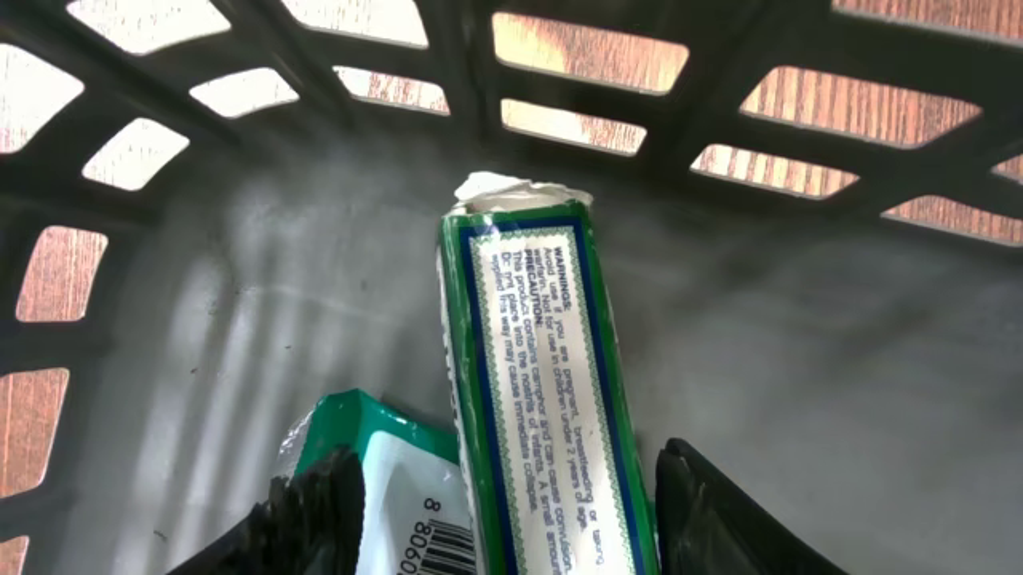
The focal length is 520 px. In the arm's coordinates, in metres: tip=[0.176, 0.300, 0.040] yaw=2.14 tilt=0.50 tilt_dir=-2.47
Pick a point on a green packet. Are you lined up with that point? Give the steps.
Green packet: pixel (563, 519)
Spot straight below the gripper: (508, 472)
Error right in the image ≈ 0.010 m
Error up in the image ≈ -0.001 m
Image right, in the arm's axes = (cos(yaw), sin(yaw)) = (cos(2.14), sin(2.14)) = (-0.539, 0.842)
Image up, in the arm's axes = (-sin(yaw), cos(yaw)) = (-0.842, -0.539)
Move = error right · image right + error up · image up = 0.010 · (-0.539, 0.842) + (-0.001) · (-0.842, -0.539) = (-0.005, 0.009) m
New position = tip + move = (0.176, 0.300) + (-0.005, 0.009) = (0.171, 0.309) m
Distance to move = √((-0.005)² + 0.009²) = 0.010 m
Lined up (within 0.02 m)? 0.010 < 0.02, so yes
